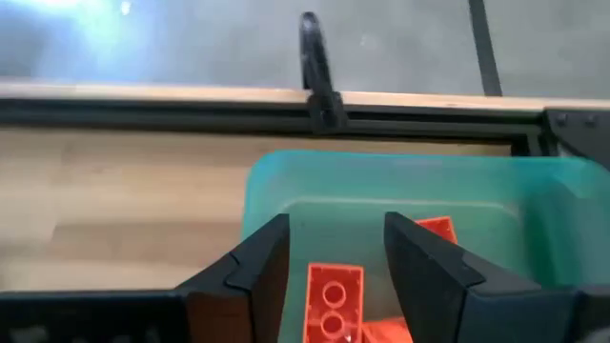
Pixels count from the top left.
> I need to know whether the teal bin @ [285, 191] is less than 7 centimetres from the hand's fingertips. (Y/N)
N.
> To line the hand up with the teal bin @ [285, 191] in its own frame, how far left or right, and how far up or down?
2.8 centimetres to the left, then 3.3 centimetres down.
